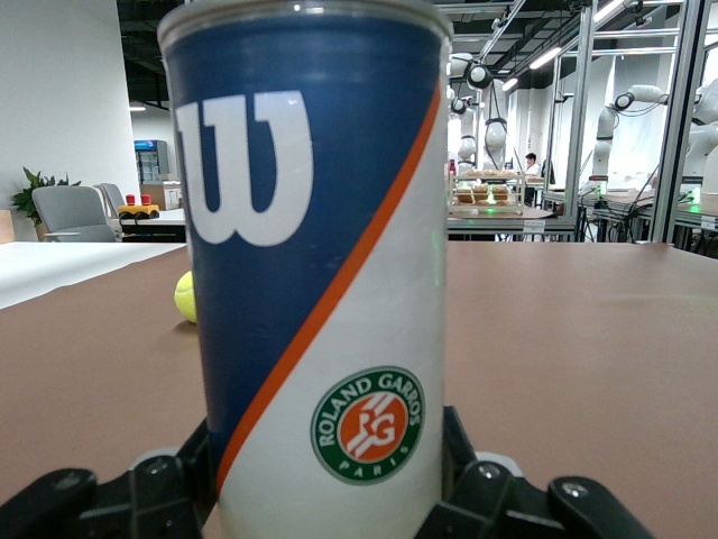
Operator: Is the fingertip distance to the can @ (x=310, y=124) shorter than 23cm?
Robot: Yes
